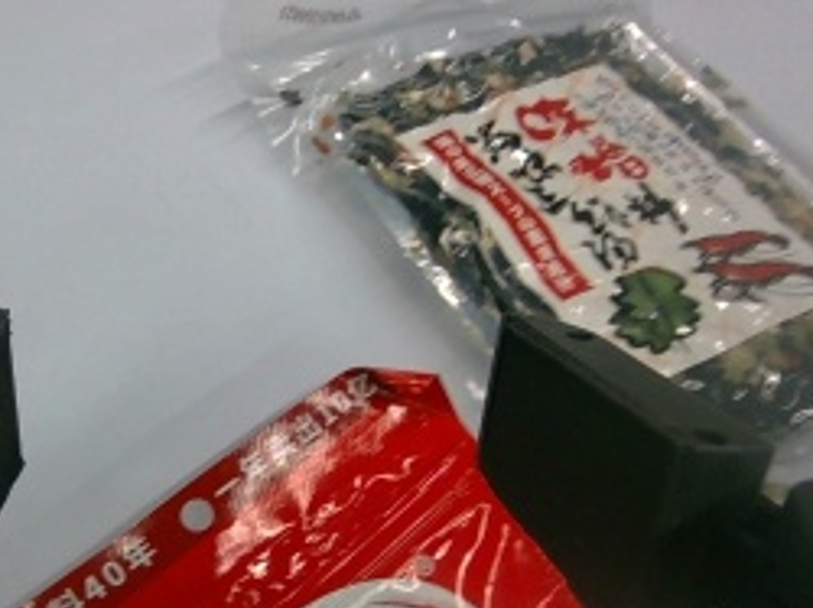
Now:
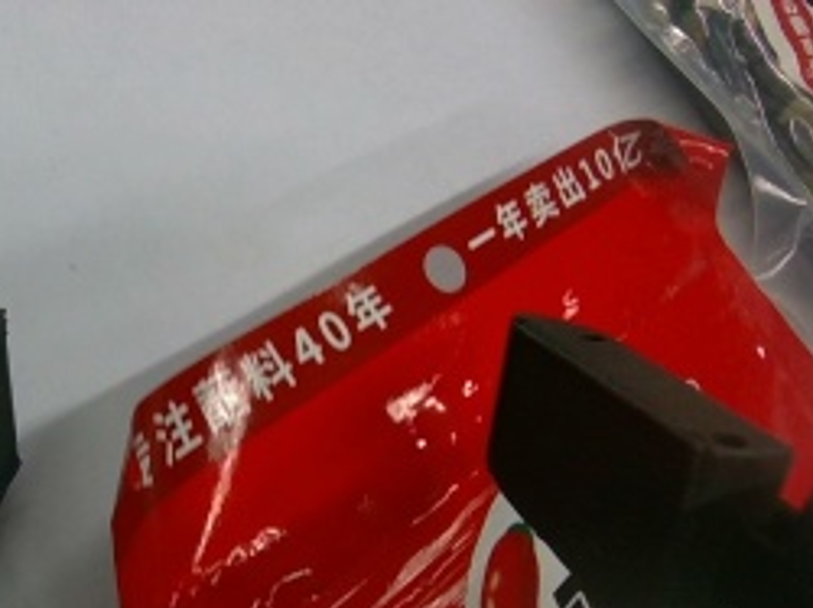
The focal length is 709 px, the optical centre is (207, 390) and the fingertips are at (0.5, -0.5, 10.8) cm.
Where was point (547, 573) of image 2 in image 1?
out of view
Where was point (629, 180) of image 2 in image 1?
[362, 410]
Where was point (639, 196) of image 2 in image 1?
[371, 422]
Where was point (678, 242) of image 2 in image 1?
[403, 455]
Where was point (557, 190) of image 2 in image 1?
[296, 433]
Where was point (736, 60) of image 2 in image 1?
[477, 278]
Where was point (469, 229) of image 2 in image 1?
[217, 481]
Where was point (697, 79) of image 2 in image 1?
[450, 297]
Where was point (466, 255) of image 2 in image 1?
[214, 502]
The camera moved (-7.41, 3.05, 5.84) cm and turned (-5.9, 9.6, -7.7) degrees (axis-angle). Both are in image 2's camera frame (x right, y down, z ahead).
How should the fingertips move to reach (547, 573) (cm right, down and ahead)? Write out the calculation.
Match in image 1: out of view, so can't triangulate
Estimated depth ≈ 11.3 cm
Right of the camera = (x − centre x) × depth ÷ focal length = (547 − 207) × 11.3 ÷ 709 = 5.4 cm
Down from the camera = (y − centre y) × depth ÷ focal length = (573 − 390) × 11.3 ÷ 709 = 2.9 cm
From the fingertips = (right, down, depth) − fingertips = (5.4, 2.9, 11.3) − (0.5, -0.5, 10.8) = (4.9, 3.4, 0.5) cm
If I closed now, would that point be between the fingertips? no
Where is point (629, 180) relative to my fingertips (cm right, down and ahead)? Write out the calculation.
Match in image 1: (362, 410)
Lens distortion: small
Corrected for the turn = (362, 410) rotated by (5.9, -9.6, 7.7) degrees = (242, 350)
Shift in x = 242 − 629 = -387 px
Pixels from centre = 242 − 207 = 35 px
Depth = (focal length × move right − pixels from centre × move ahead) ÷ shift = (709 × (-7.41) − 35 × 5.84) ÷ (-387) = (-5253.69 − 204.4) ÷ (-387) = -5458.09 ÷ (-387) = 14.1 cm
Right of the camera = (x − centre x) × depth ÷ focal length = (629 − 207) × 14.1 ÷ 709 = 8.4 cm
Down from the camera = (y − centre y) × depth ÷ focal length = (180 − 390) × 14.1 ÷ 709 = -4.2 cm
From the fingertips = (right, down, depth) − fingertips = (8.4, -4.2, 14.1) − (0.5, -0.5, 10.8) = (7.9, -3.7, 3.3) cm
If I closed now, would that point be between the fingertips? no
